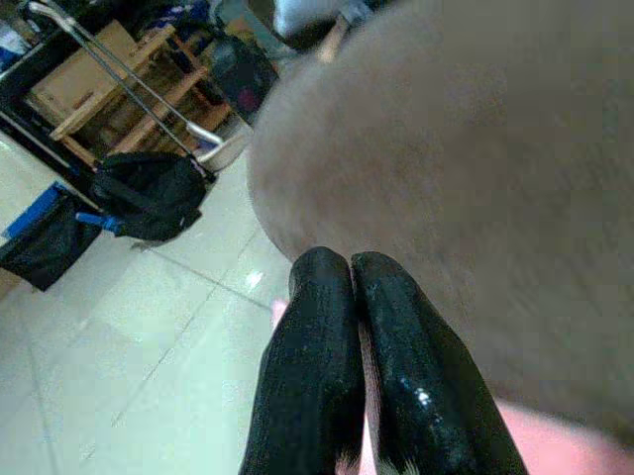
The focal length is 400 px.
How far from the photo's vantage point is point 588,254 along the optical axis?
144 millimetres

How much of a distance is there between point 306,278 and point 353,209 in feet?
0.52

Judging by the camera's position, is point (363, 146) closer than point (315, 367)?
No

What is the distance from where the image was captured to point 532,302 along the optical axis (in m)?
0.15

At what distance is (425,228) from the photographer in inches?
7.63

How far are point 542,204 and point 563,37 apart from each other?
0.09 meters

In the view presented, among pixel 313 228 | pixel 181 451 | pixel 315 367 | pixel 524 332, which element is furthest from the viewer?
pixel 181 451

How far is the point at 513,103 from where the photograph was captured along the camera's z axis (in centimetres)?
19.0

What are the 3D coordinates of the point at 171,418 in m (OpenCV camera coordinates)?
(-0.302, 0.371, 0.811)

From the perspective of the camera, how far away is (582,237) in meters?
0.15

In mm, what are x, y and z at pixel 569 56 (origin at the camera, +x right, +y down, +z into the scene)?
(116, -84, 184)

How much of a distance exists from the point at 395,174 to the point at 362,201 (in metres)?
0.03

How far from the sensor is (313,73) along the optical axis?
0.37m

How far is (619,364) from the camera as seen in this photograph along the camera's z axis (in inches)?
5.28

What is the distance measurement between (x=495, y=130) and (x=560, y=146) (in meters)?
0.03

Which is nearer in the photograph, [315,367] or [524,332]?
[315,367]

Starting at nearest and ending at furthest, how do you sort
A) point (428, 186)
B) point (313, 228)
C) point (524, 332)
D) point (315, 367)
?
point (315, 367)
point (524, 332)
point (428, 186)
point (313, 228)

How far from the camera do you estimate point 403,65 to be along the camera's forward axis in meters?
0.27

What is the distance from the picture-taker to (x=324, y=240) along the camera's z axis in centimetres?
25.0

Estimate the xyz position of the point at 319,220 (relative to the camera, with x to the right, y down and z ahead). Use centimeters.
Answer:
(0.0, -1.1, 25.7)

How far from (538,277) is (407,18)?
24.1 cm

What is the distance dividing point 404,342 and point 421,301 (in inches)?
0.45

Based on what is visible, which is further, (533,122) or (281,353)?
(533,122)
